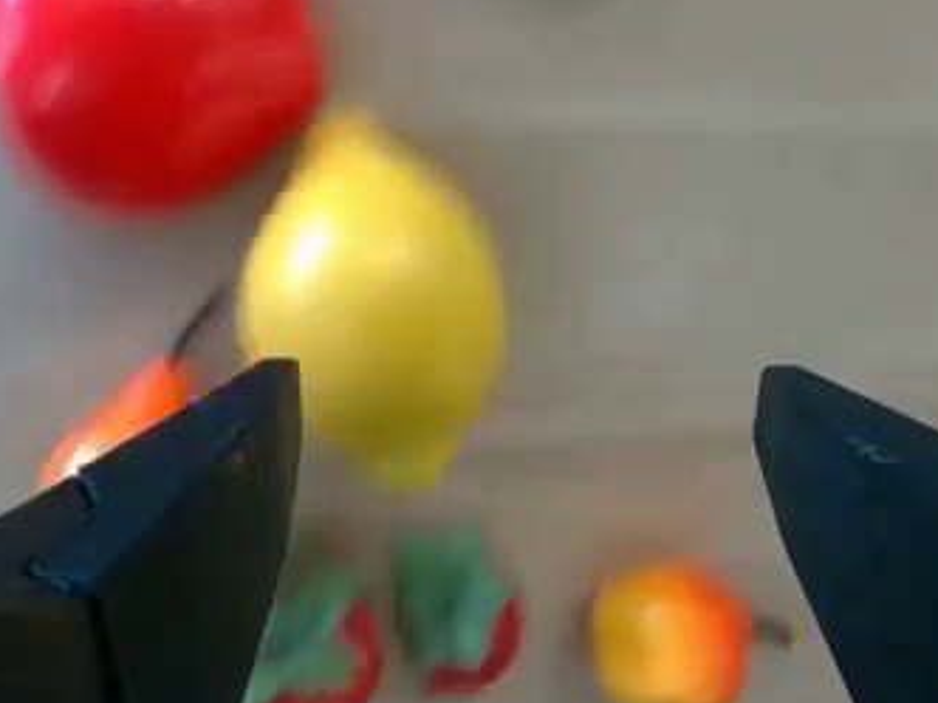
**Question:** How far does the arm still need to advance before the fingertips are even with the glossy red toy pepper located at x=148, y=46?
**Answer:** 4.8 centimetres

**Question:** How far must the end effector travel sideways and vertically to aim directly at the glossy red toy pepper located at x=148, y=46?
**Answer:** 5.6 centimetres left; 3.8 centimetres up

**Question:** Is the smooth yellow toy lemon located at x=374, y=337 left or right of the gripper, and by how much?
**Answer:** 2.0 centimetres left

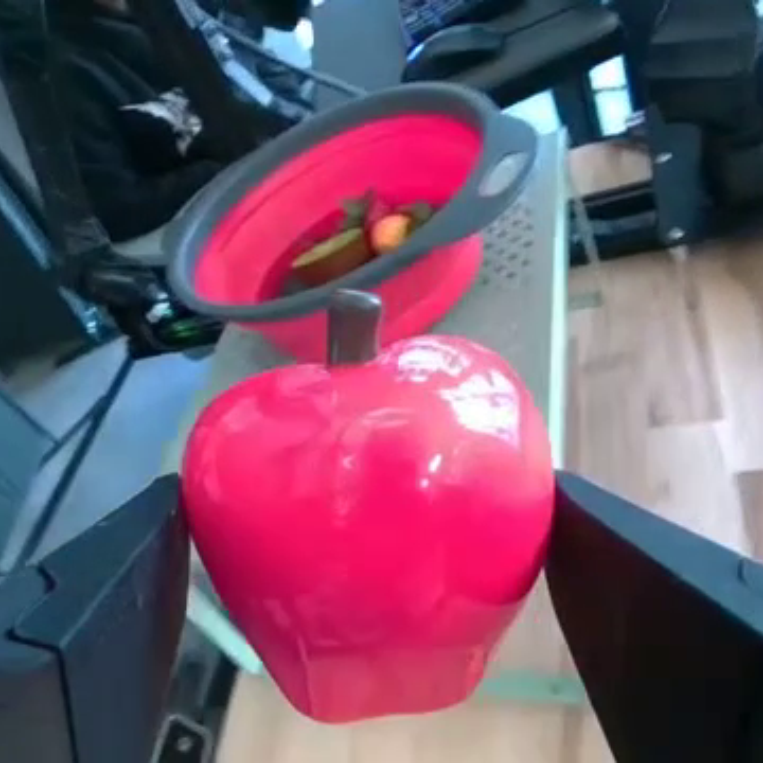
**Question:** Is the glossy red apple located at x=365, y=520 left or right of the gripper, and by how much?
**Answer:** 0.4 centimetres left

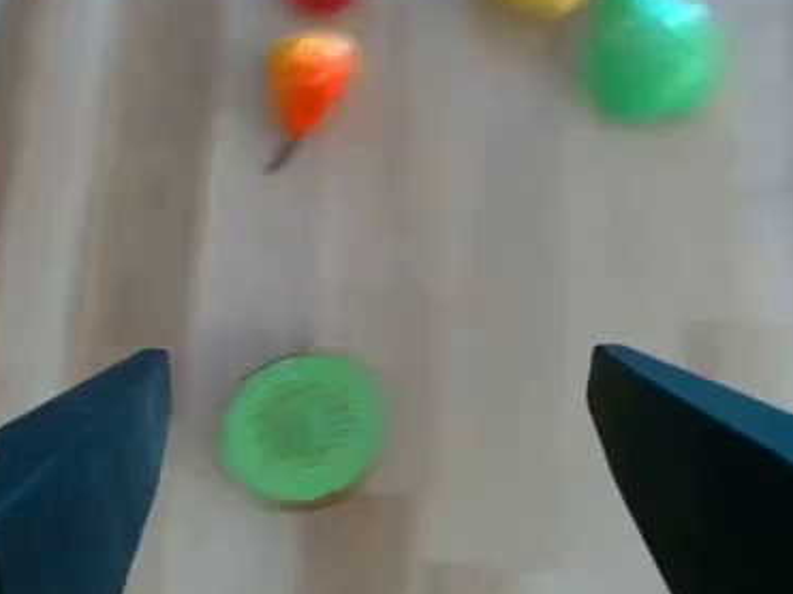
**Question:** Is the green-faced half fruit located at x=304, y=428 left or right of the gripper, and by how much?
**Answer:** 1.7 centimetres left

